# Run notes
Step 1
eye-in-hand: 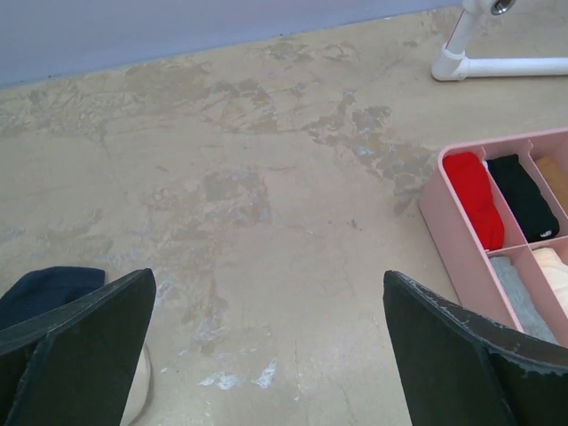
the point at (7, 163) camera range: 46 cm
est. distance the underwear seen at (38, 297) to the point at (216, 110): 30 cm
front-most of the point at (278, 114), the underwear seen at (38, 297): the underwear seen at (38, 297)
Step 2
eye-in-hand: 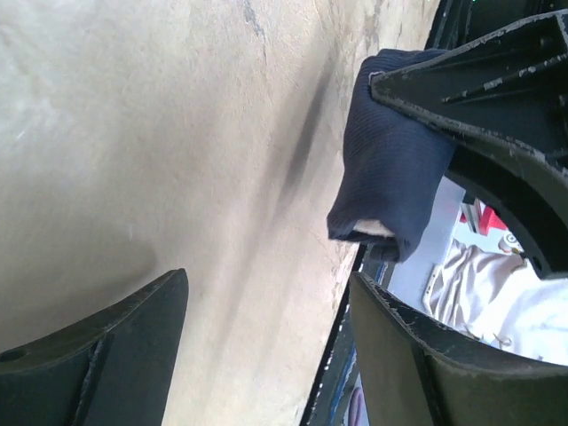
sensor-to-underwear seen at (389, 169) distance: 17 cm
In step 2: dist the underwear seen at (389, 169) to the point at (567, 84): 8 cm
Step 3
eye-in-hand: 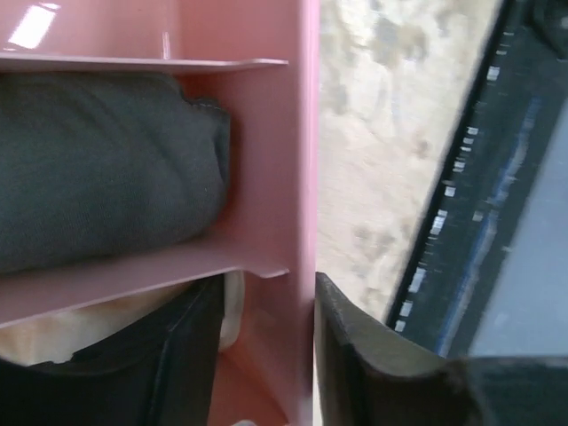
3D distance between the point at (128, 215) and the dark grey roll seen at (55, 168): 2 cm
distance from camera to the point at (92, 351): 8 cm
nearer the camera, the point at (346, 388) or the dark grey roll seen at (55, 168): the point at (346, 388)
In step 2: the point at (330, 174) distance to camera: 27 cm
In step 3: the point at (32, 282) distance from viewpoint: 11 cm
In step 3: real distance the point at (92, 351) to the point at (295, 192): 7 cm
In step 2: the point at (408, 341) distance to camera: 8 cm
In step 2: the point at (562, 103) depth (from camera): 16 cm
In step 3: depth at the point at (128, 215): 11 cm
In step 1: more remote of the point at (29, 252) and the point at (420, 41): the point at (420, 41)
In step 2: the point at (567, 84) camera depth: 15 cm
